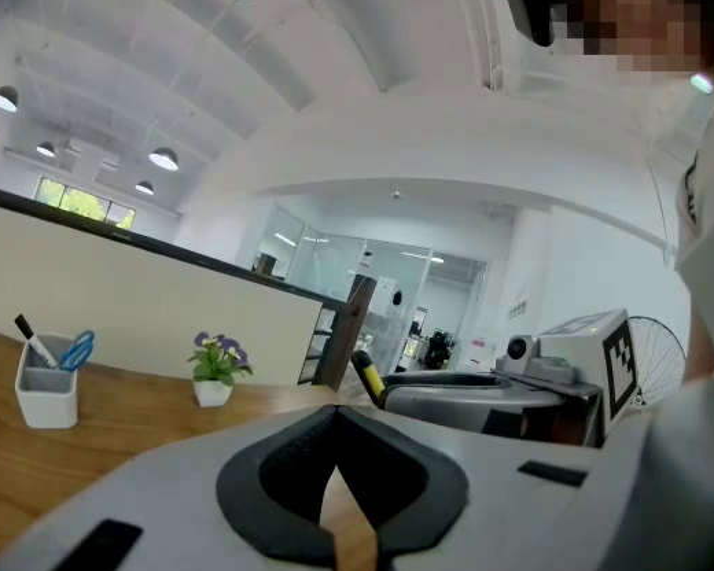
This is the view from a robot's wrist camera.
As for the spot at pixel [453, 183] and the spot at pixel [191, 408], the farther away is the spot at pixel [453, 183].
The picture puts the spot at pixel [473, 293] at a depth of 350 centimeters.
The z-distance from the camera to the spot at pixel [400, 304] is 349 centimeters.
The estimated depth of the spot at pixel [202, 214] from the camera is 376 centimeters.
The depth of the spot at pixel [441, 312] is 381 centimeters.
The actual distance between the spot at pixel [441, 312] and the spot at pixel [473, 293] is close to 68 centimeters.
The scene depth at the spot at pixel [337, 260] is 412 centimeters.
